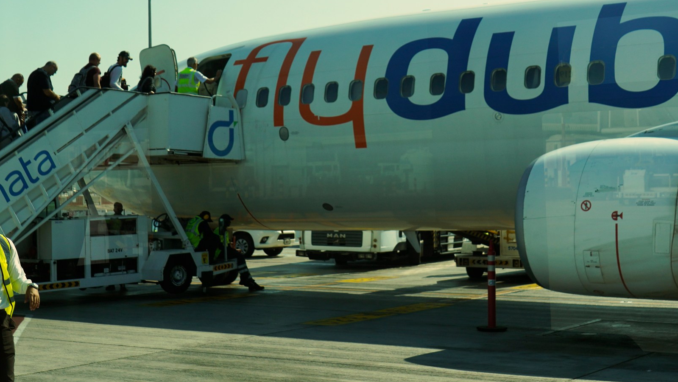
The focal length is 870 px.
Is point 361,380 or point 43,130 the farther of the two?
point 43,130

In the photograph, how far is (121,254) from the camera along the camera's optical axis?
1774cm

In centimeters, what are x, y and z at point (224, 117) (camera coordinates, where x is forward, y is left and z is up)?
(1680, 219, 141)

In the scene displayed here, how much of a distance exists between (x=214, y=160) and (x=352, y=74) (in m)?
3.55

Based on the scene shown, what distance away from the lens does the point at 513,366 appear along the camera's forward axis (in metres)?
9.57

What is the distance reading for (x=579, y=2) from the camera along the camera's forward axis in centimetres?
1324

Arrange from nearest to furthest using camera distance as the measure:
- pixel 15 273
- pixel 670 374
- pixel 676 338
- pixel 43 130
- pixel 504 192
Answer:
1. pixel 15 273
2. pixel 670 374
3. pixel 676 338
4. pixel 504 192
5. pixel 43 130

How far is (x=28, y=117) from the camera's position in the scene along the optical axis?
17.0m

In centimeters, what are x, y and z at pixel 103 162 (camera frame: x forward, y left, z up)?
(1791, 478, 57)

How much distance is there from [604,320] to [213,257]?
8.72 metres

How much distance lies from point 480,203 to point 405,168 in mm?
1417

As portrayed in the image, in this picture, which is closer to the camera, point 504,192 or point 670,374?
point 670,374

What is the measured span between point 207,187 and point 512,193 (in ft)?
22.1

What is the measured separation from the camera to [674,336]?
38.0 feet

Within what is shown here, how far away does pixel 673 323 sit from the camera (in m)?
12.9

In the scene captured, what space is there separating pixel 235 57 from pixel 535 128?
7.02 meters

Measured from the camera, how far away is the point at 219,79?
57.8 ft

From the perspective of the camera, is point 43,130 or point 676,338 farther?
point 43,130

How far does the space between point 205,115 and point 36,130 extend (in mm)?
3048

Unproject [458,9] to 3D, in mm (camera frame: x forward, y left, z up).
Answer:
(14717, -2049, 3088)

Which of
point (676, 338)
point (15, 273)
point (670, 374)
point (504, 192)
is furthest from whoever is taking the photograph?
point (504, 192)

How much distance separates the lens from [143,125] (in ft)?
56.8

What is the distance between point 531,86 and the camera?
43.1 feet
